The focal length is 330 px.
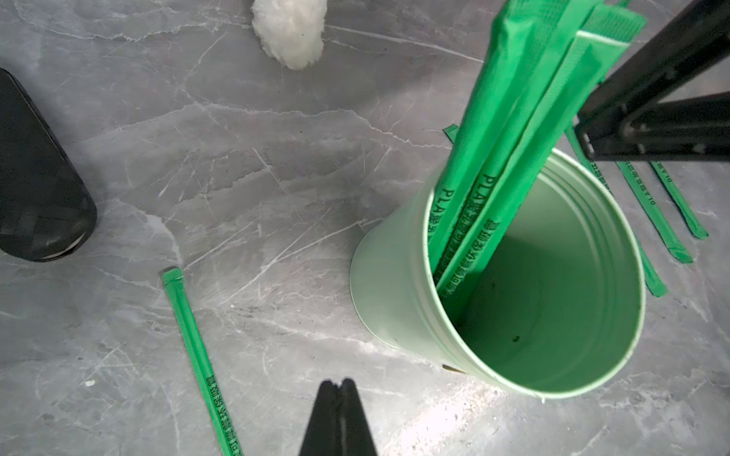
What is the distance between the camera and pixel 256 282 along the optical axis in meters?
0.263

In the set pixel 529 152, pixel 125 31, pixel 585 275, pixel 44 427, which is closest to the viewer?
pixel 529 152

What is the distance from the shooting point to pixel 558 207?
18.1 centimetres

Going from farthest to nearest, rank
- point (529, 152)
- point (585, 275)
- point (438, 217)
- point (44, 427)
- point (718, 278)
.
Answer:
point (718, 278), point (44, 427), point (585, 275), point (438, 217), point (529, 152)

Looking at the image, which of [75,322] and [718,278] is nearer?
[75,322]

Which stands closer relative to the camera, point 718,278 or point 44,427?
point 44,427

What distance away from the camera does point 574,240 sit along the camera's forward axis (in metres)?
0.181

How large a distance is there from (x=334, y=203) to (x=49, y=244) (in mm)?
208

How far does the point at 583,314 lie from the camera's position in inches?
6.83

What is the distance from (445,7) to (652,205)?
301 mm

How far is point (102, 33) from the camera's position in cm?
27.6

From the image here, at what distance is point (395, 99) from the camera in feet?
1.078

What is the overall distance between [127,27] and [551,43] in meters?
0.354

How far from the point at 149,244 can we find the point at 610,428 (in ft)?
1.352

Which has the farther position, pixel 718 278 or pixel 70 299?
pixel 718 278

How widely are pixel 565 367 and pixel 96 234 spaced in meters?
0.318

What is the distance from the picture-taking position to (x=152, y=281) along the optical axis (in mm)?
246

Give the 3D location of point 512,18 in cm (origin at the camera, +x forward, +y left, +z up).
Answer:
(9.6, -4.3, 5.7)

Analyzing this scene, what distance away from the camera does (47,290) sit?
0.751 feet

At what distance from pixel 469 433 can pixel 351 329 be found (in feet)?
0.400

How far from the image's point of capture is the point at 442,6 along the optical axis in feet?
1.211

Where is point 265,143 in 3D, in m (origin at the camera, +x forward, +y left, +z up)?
(0.289, 0.091, 0.072)

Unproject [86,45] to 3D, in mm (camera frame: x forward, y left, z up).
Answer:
(271, 252, 155)
